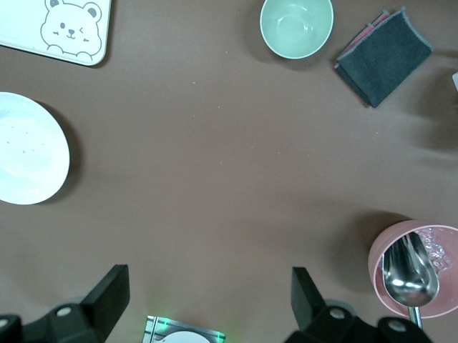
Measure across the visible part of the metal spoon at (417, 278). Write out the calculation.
Real span ≈ 9.7 cm
Edge pixels: (388, 292), (435, 271)
Span in the image = √((435 − 388)² + (292 − 271)²) = 51 px
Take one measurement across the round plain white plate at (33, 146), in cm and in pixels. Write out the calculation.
Real span ≈ 20.8 cm
Edge pixels: (34, 101), (34, 203)
Span in the image = 203 − 101 = 102 px
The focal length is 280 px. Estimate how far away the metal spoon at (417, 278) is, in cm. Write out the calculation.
Depth = focal length × real span ÷ span in the image = 280 × 9.7 ÷ 51 = 53.3 cm
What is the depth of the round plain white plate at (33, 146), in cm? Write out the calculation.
Depth = focal length × real span ÷ span in the image = 280 × 20.8 ÷ 102 = 57.1 cm
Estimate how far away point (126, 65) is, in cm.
53.0
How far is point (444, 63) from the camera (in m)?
0.509
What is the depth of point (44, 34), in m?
0.519
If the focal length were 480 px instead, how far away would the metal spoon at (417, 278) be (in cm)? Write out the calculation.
Depth = focal length × real span ÷ span in the image = 480 × 9.7 ÷ 51 = 91.3 cm
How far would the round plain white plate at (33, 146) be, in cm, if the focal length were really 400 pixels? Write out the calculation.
Depth = focal length × real span ÷ span in the image = 400 × 20.8 ÷ 102 = 81.6 cm
